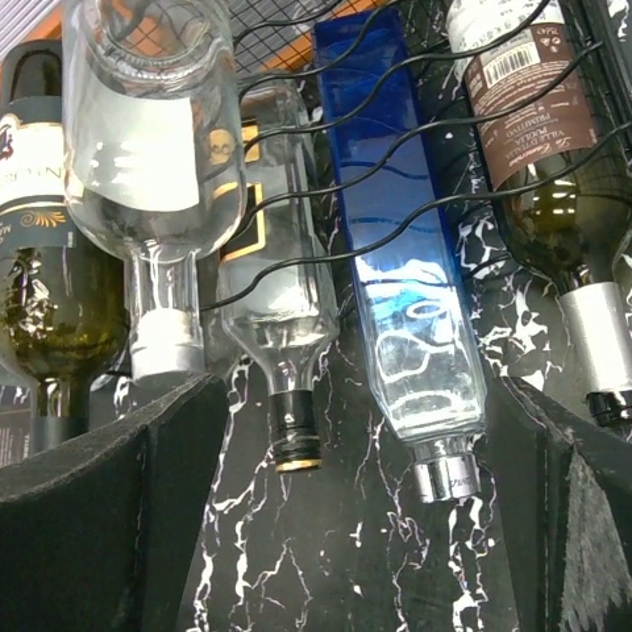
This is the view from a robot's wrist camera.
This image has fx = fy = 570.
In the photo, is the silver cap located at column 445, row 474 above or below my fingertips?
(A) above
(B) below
B
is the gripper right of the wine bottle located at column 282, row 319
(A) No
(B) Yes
B
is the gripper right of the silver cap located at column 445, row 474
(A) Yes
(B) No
B
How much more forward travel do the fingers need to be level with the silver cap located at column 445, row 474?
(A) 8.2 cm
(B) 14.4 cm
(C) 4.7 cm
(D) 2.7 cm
C
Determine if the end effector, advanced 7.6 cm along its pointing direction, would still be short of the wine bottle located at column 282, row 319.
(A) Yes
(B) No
A
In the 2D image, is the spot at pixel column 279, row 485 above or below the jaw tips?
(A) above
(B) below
B
